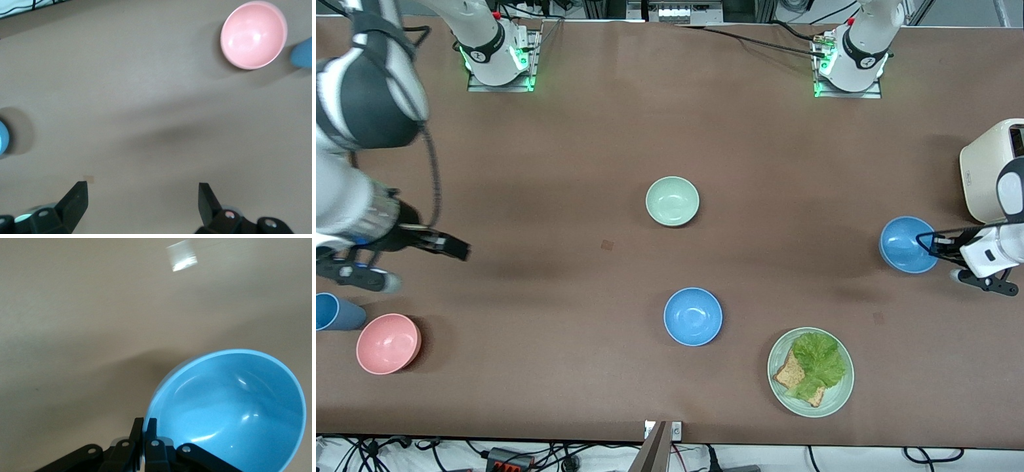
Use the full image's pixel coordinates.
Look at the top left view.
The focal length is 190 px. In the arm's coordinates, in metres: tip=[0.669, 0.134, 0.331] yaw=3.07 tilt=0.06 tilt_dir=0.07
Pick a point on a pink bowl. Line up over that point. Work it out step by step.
Pink bowl: at (253, 35)
Going straight down, the gripper lands at: (159, 124)
Offset right in the picture ≈ 0.222 m
Offset up in the picture ≈ 0.211 m
Picture right, in the arm's axes = (cos(yaw), sin(yaw)) = (cos(3.07), sin(3.07)) = (-0.997, 0.072)
Picture up, in the arm's axes = (-sin(yaw), cos(yaw)) = (-0.072, -0.997)
Move = offset right * picture right + offset up * picture up = 0.222 * (-0.997, 0.072) + 0.211 * (-0.072, -0.997) = (-0.237, -0.194) m
New position = tip + move = (0.669, 0.134) + (-0.237, -0.194) = (0.432, -0.060) m
Distance to move = sqrt((-0.237)^2 + (-0.194)^2) = 0.306 m
Already lined up (within 0.02 m)? 0.306 >= 0.02, so no
